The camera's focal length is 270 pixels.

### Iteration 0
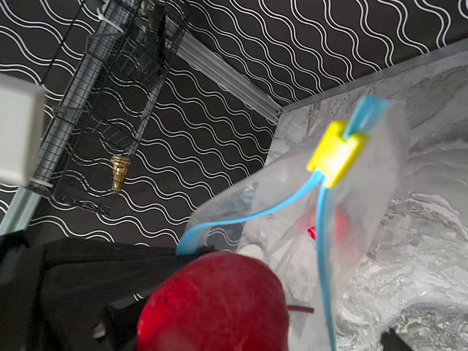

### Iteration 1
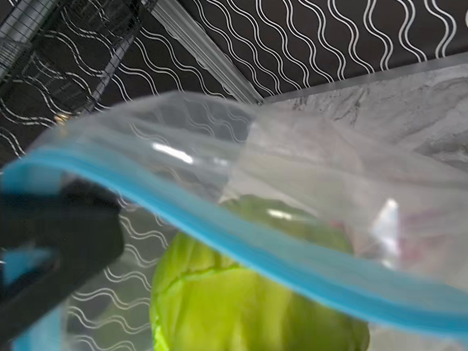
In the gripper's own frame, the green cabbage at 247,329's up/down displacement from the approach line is 3.2 cm up.

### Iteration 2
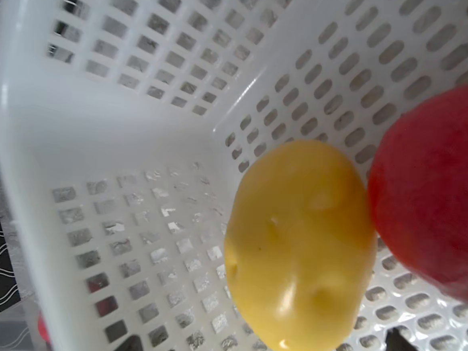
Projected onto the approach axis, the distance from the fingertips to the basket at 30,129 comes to 6.1 cm.

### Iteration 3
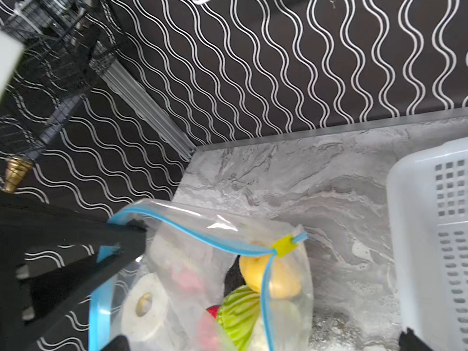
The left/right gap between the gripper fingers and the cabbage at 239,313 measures 2.7 cm to the left.
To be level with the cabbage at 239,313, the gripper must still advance 16.4 cm.

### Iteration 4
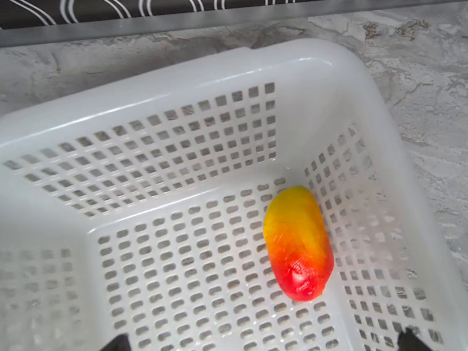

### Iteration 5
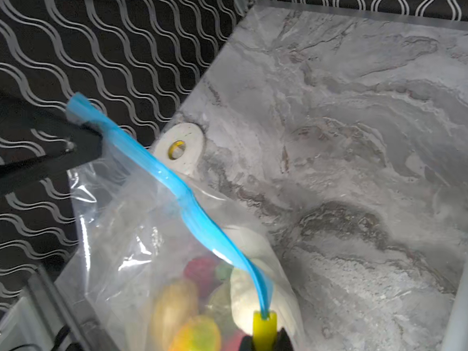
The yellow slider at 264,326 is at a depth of 9.0 cm.
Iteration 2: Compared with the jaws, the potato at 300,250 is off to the right.
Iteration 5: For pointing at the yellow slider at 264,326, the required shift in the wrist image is up.
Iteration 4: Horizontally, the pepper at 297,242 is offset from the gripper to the right.
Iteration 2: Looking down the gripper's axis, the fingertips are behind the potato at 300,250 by 1.7 cm.
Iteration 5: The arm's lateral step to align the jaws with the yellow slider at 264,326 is 0.1 cm to the right.
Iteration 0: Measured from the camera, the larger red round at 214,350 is 8.0 cm away.
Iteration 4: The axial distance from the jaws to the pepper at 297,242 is 9.4 cm.
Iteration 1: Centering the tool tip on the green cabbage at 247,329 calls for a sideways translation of 0.3 cm to the left.
